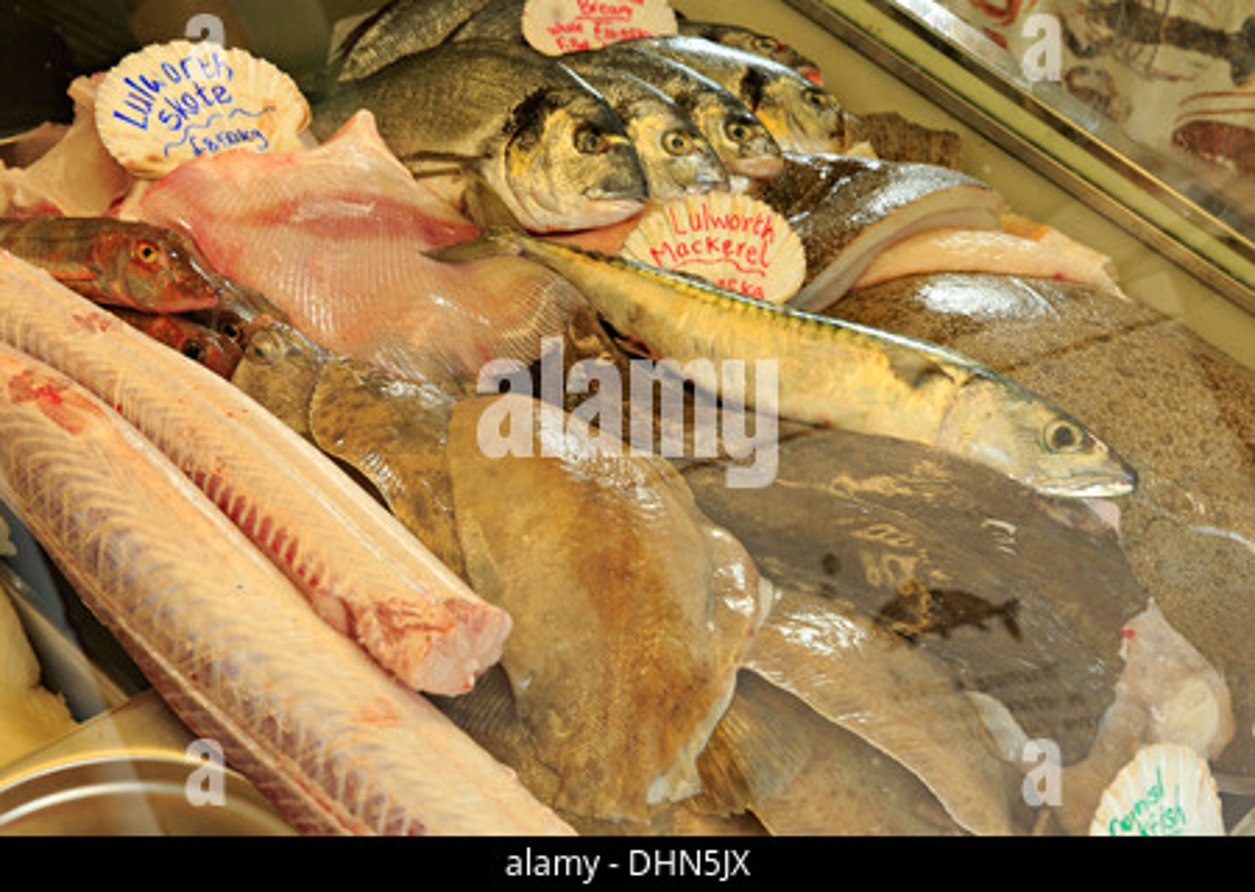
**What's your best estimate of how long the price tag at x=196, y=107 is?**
Roughly 4.6 in.

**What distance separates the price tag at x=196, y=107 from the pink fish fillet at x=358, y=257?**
It comes to 6.5 in.

